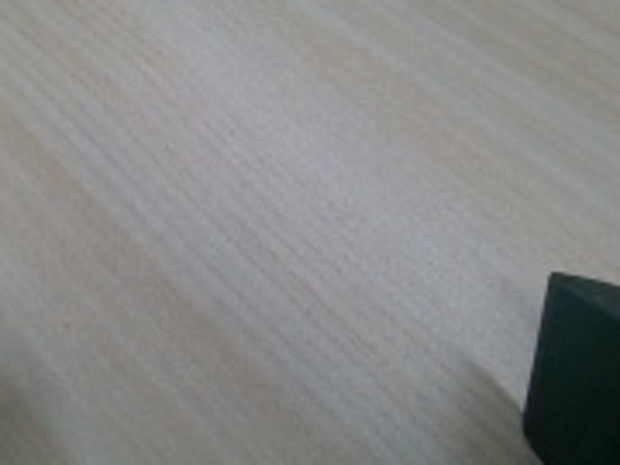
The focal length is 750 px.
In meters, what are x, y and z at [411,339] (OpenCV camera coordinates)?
(0.014, 0.016, 0.115)

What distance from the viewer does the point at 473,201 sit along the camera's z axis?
0.422 ft

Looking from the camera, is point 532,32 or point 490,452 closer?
point 490,452

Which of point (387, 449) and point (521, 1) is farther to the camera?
point (521, 1)

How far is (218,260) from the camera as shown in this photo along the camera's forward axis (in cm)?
11.6

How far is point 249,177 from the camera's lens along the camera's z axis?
0.408 ft

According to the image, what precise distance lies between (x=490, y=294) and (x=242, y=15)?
6.7cm

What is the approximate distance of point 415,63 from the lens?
14.1 centimetres

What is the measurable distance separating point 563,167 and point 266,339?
5.9 cm

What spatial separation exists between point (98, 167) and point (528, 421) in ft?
0.249

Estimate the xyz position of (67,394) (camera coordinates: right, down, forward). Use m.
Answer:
(-0.035, 0.023, 0.102)

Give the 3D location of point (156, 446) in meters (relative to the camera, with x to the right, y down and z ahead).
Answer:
(-0.021, 0.030, 0.101)

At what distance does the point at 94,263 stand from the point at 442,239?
55 mm

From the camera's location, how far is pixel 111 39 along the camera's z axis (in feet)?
0.443

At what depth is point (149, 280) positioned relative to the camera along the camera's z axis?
0.370ft

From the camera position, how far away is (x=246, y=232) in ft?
0.393

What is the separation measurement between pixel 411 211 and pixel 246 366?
38 mm

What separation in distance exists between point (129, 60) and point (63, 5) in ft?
0.063

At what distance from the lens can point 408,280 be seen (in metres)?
0.120

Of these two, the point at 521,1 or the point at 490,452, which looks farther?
the point at 521,1

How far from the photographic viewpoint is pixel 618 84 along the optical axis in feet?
0.477
